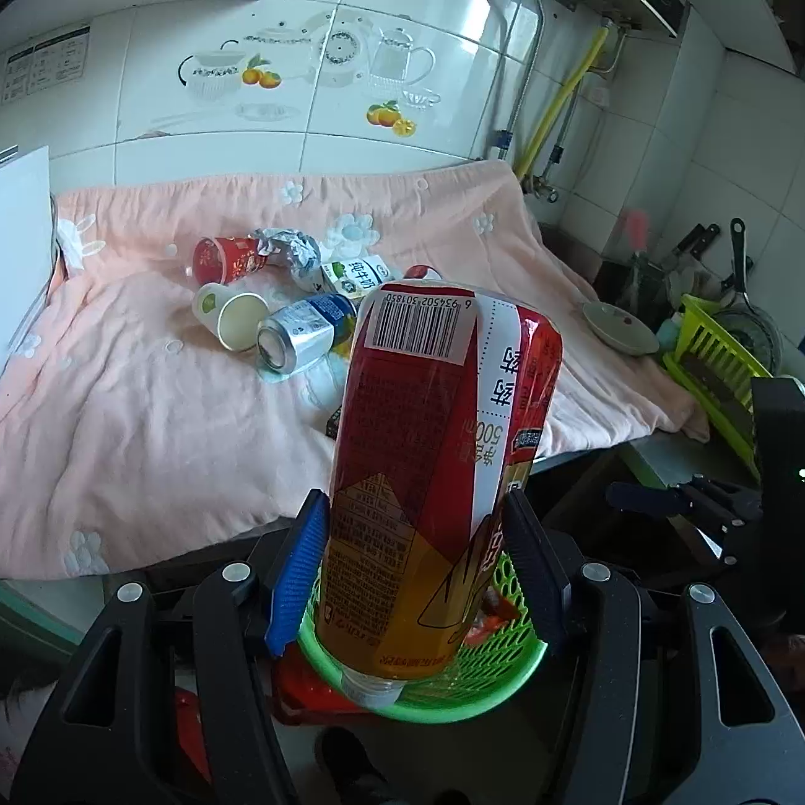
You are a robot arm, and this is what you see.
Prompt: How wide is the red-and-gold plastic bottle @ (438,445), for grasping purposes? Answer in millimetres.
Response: 50 mm.

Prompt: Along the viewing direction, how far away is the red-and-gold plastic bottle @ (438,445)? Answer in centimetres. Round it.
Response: 10 cm.

